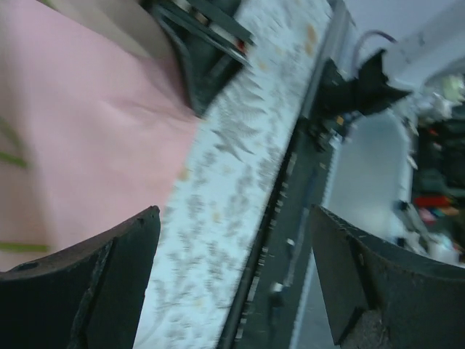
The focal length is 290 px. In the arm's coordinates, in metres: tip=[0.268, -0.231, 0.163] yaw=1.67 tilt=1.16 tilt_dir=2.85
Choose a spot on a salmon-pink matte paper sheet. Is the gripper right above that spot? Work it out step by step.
Salmon-pink matte paper sheet: pixel (105, 127)
Going straight down, the gripper lands at: (122, 215)
Offset right in the image: about -0.021 m
Offset up in the image: about 0.079 m
Image right, in the arm's axes = (cos(yaw), sin(yaw)) = (cos(1.67), sin(1.67)) = (-0.099, 0.995)
Image up, in the arm's axes = (-sin(yaw), cos(yaw)) = (-0.995, -0.099)
Move = offset right * image right + offset up * image up = -0.021 * (-0.099, 0.995) + 0.079 * (-0.995, -0.099) = (-0.077, -0.029) m
New position = tip + move = (0.268, -0.231) + (-0.077, -0.029) = (0.191, -0.260) m
Distance to move = sqrt((-0.077)^2 + (-0.029)^2) = 0.082 m
Lined up (within 0.02 m)? 0.082 >= 0.02, so no
